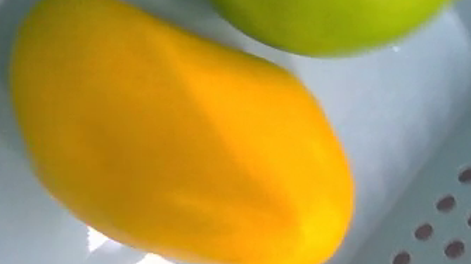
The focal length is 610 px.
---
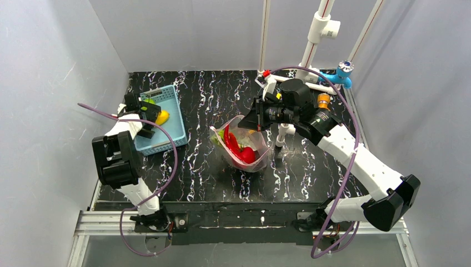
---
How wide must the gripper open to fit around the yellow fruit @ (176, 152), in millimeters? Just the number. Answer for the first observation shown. 58
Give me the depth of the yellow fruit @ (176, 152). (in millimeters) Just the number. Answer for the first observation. 147
